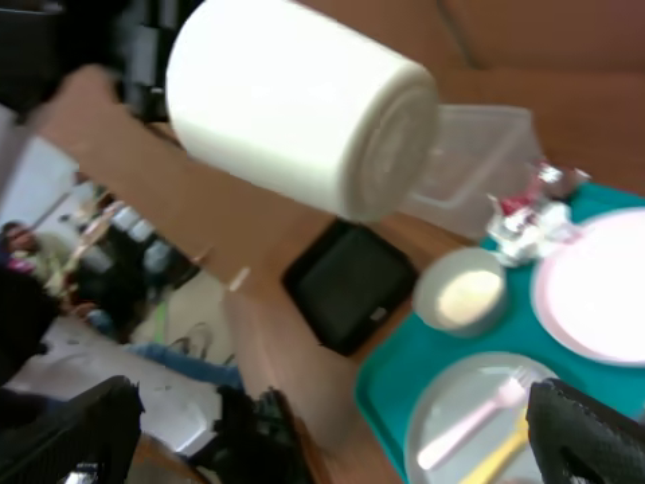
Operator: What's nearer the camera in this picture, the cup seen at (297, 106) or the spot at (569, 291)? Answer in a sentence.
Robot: For the cup seen at (297, 106) versus the spot at (569, 291), closer to the camera is the cup seen at (297, 106).
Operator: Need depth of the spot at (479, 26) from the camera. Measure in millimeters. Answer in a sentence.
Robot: The spot at (479, 26) is at a depth of 895 millimeters.
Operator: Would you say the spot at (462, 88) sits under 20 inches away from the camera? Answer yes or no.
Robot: No
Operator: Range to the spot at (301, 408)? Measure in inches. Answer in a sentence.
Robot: The spot at (301, 408) appears at a camera distance of 25.4 inches.
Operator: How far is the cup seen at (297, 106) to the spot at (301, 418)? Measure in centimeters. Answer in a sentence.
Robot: The estimated distance from the spot at (301, 418) to the cup seen at (297, 106) is 58.1 centimeters.
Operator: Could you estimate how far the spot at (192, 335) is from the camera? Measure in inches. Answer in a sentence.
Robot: Looking through the camera, the spot at (192, 335) is about 118.0 inches away.
